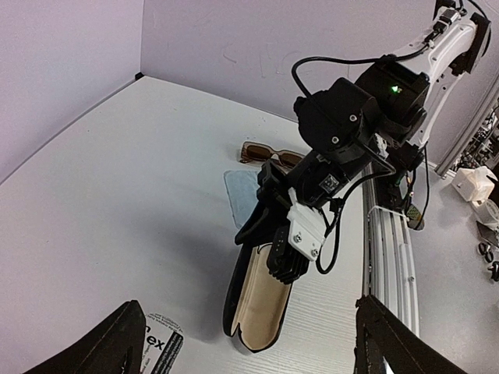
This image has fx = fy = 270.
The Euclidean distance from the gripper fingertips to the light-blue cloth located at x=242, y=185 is 426 mm.
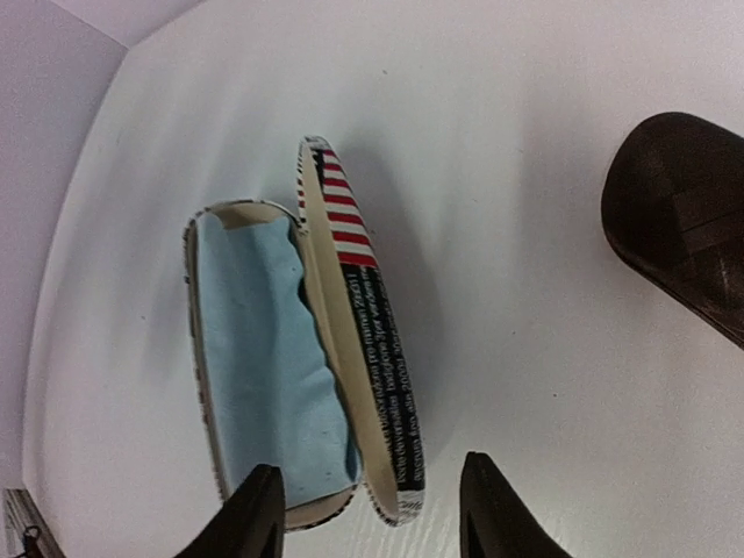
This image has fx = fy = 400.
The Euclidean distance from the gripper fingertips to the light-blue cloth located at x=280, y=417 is 85 mm.
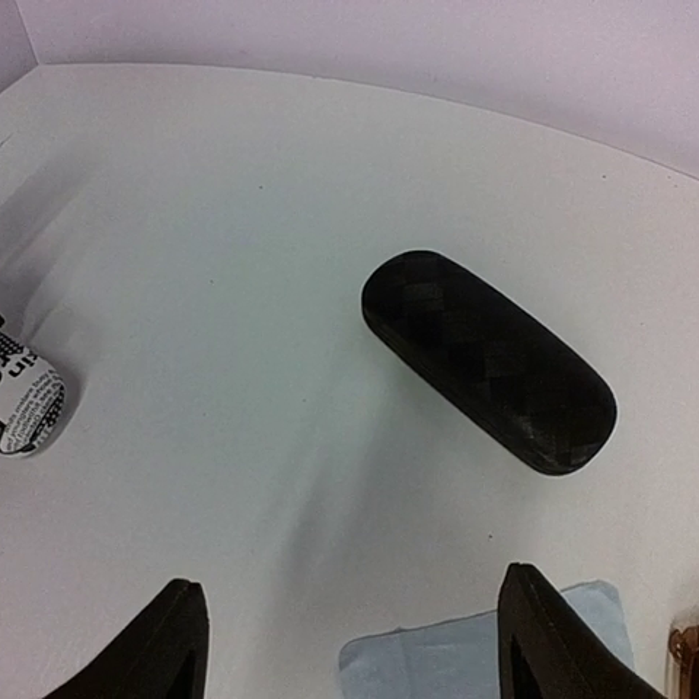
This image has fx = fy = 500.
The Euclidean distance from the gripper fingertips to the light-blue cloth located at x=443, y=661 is 146 mm.
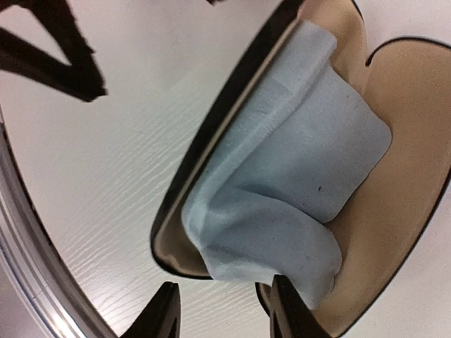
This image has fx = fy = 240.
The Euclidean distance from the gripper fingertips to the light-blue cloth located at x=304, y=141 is 76 mm.
